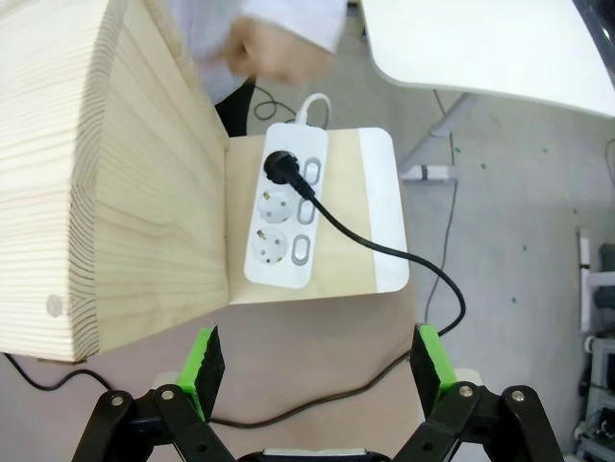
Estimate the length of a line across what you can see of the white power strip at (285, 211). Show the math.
Real size ≈ 17.7 cm
Edges: (275, 285), (297, 124)
Size in the image = √((297 - 275)² + (285 - 124)²) = 162 px
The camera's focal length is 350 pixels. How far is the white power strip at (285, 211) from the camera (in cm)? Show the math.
Distance = focal length × real size / size in the image = 350 × 17.7 / 162 = 38.2 cm
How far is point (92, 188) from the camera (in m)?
0.118
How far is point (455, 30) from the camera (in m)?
0.515
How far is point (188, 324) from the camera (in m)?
0.429
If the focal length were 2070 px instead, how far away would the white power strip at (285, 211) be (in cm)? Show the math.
Distance = focal length × real size / size in the image = 2070 × 17.7 / 162 = 226.2 cm
